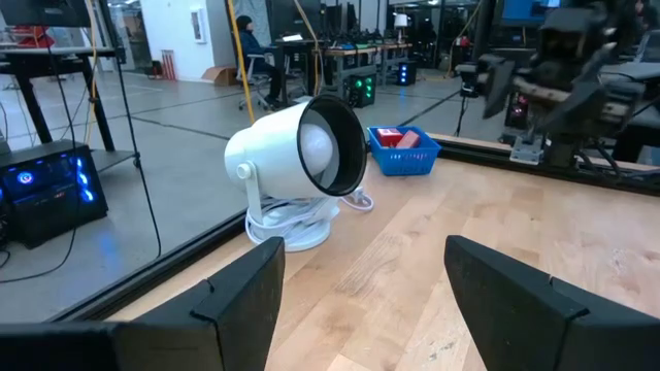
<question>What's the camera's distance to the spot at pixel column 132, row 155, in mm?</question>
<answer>Close to 2820mm.</answer>
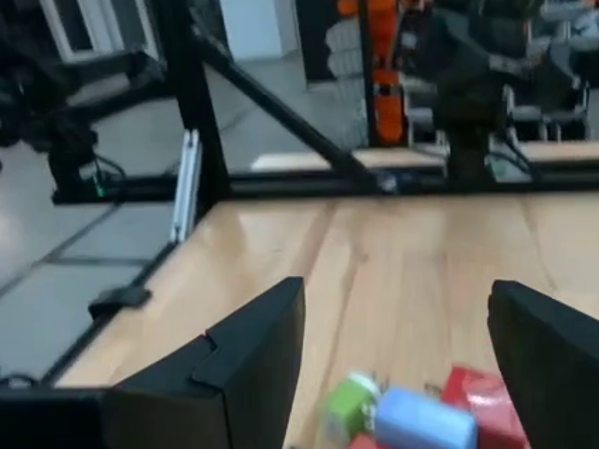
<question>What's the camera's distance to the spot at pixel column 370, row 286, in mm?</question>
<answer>Close to 451mm.</answer>
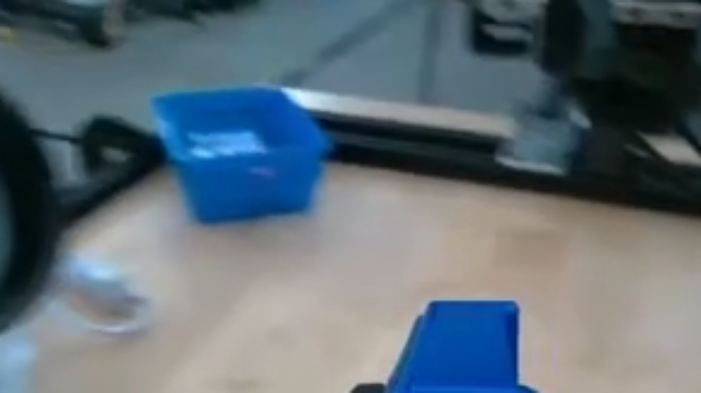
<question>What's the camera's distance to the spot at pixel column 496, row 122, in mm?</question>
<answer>Close to 771mm.</answer>
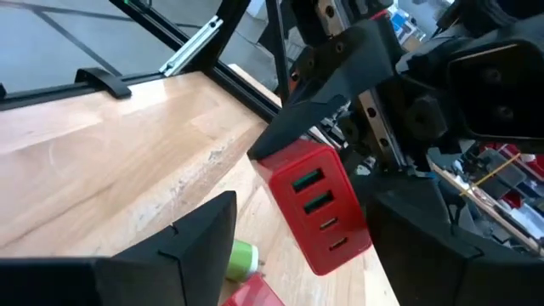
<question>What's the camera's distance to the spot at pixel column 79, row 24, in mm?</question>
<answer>Close to 2085mm.</answer>
